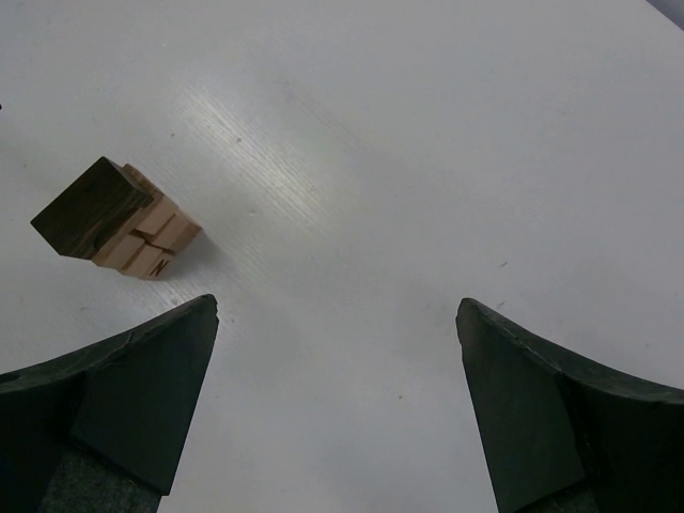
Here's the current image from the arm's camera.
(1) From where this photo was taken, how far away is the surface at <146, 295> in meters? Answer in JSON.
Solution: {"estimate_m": 0.379}
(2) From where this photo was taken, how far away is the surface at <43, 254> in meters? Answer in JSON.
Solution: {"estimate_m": 0.383}
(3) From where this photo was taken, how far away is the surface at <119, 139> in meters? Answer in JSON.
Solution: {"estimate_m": 0.394}
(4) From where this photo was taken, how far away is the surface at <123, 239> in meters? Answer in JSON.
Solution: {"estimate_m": 0.290}
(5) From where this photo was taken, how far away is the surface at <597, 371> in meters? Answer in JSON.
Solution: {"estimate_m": 0.083}
